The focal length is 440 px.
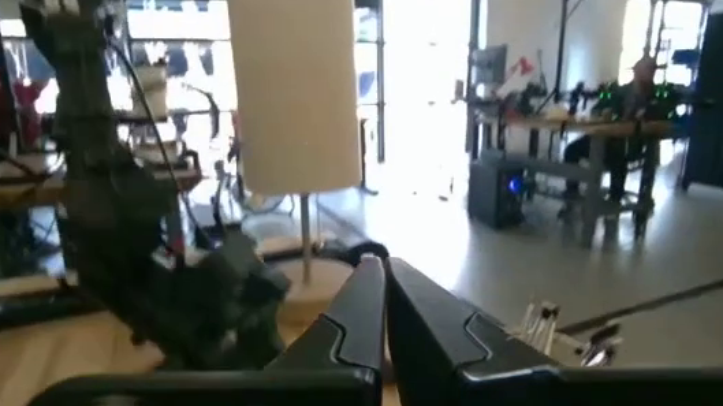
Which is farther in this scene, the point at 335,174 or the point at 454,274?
the point at 454,274

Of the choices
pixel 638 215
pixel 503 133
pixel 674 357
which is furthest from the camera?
pixel 503 133

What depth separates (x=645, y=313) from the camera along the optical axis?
2.24 metres

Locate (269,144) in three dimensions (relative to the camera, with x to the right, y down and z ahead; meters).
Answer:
(-0.107, -0.069, 0.517)

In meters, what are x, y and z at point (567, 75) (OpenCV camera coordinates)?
(1.890, -1.165, 4.098)

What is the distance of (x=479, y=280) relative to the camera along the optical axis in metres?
2.66

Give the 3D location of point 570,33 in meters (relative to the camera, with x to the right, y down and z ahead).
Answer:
(1.896, -1.538, 4.051)

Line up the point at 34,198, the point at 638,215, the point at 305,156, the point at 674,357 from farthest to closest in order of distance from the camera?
the point at 638,215 > the point at 674,357 > the point at 34,198 > the point at 305,156

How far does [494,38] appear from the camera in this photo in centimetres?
440.3

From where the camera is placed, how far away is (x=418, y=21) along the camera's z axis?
485.8cm

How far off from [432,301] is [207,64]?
4594 millimetres

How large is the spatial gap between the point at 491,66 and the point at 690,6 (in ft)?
6.46

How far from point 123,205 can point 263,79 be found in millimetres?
245

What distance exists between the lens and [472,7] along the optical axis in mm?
4882

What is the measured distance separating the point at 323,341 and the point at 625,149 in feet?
11.96

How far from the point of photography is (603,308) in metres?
2.31

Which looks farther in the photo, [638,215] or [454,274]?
[638,215]

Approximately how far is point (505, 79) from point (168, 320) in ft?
12.99

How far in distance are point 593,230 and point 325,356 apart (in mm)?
3523

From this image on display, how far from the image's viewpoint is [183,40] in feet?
13.54

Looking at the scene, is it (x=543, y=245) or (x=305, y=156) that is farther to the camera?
(x=543, y=245)

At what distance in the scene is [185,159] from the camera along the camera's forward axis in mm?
1823

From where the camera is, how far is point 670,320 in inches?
85.59
